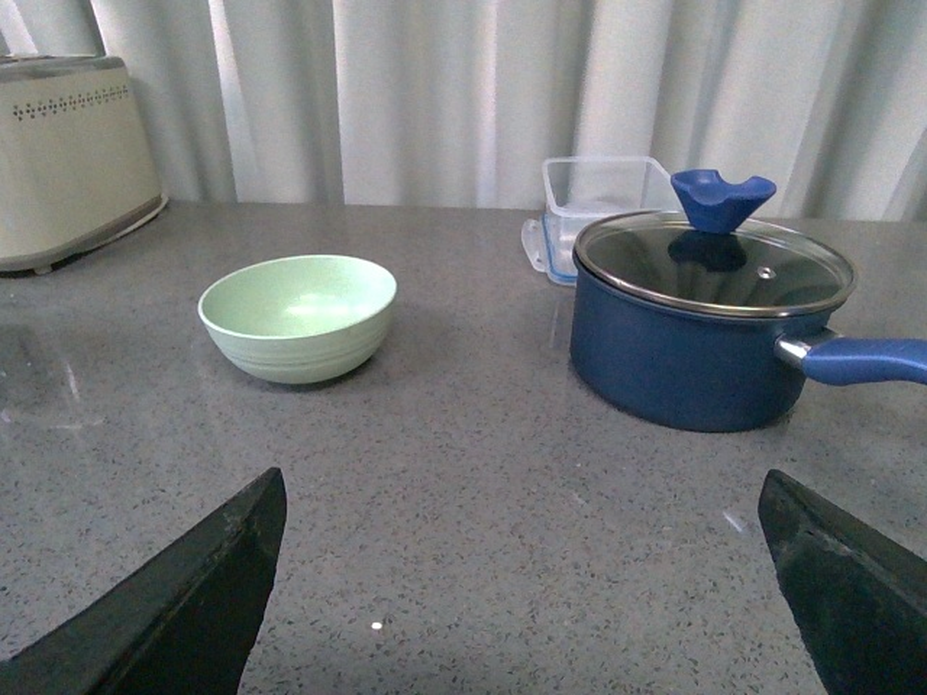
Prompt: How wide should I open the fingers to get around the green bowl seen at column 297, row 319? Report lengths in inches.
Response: approximately 4.9 inches

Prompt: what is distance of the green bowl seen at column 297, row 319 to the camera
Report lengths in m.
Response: approximately 0.452 meters

